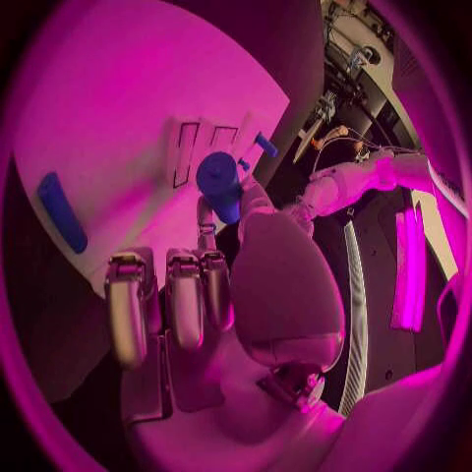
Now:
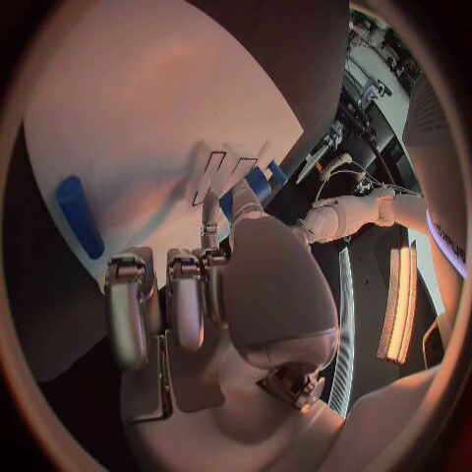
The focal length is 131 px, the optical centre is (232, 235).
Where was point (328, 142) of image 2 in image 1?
[321, 115]
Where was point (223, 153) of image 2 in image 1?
[196, 124]
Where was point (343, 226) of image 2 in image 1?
[344, 195]
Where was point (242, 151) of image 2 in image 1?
[218, 121]
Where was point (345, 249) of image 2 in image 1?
[350, 223]
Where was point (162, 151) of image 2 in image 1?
[132, 134]
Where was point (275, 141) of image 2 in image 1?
[258, 111]
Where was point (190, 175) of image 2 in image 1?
[167, 155]
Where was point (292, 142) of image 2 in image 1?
[279, 112]
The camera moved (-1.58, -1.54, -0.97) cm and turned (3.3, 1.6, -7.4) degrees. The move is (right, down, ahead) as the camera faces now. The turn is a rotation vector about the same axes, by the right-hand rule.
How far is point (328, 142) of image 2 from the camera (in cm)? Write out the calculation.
Same point in image 1: (321, 115)
Lens distortion: too large to triangulate
Depth by eye ≈ 108.9 cm
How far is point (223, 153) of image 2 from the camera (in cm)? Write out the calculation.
Same point in image 1: (196, 124)
Lens distortion: too large to triangulate
Depth by eye ≈ 10.6 cm
